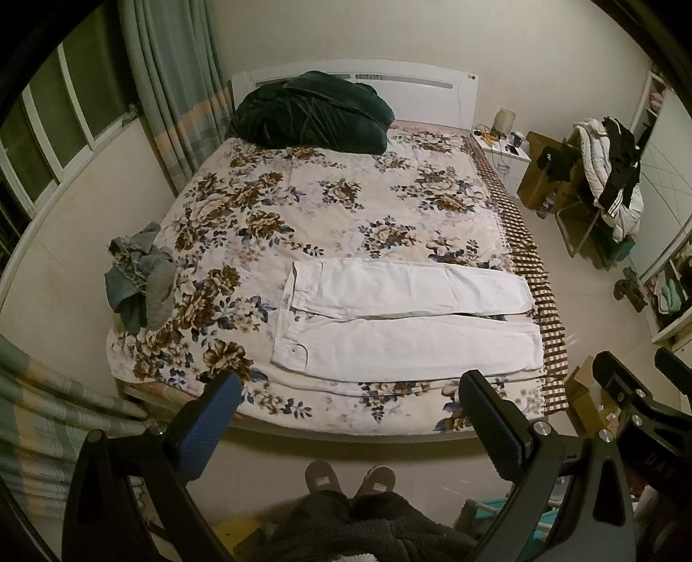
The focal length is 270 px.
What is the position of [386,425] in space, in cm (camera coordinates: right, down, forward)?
(9.8, 34.7, 64.1)

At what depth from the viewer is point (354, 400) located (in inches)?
26.45

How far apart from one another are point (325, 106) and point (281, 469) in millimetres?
1752

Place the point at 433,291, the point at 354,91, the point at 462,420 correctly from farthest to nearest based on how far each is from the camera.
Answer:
the point at 354,91
the point at 433,291
the point at 462,420

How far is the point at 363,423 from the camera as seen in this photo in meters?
0.65

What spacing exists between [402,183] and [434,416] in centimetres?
96.1

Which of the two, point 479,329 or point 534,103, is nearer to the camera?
point 479,329

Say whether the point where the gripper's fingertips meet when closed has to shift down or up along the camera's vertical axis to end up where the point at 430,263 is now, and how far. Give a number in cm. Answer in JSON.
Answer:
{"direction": "up", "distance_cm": 14.1}

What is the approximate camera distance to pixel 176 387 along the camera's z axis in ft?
2.17

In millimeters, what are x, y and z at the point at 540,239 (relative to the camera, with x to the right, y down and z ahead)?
(1472, -423, 1626)

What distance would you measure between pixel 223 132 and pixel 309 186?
1.14 meters

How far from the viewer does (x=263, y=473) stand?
89.8cm

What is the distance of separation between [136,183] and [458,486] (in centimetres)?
215.5

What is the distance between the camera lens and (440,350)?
28.23 inches

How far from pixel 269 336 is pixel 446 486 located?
960 mm

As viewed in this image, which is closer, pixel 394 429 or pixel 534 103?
pixel 394 429

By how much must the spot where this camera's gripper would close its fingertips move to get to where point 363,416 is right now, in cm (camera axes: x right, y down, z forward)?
(4.0, 28.8, 52.2)

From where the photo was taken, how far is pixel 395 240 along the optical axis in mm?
927

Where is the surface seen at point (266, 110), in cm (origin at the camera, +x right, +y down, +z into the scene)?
(-45.8, -102.8, 116.7)

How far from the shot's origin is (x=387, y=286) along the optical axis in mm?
818

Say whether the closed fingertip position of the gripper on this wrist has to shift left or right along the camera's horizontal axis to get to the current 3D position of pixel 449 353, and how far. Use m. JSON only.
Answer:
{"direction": "right", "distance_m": 0.288}

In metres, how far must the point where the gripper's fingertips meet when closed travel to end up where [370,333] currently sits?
0.62

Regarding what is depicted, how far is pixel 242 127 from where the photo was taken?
132.5 centimetres

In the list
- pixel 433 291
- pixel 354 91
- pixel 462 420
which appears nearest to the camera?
pixel 462 420

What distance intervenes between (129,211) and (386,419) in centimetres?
151.0

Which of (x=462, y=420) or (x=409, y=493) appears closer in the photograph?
(x=462, y=420)

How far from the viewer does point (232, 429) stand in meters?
0.99
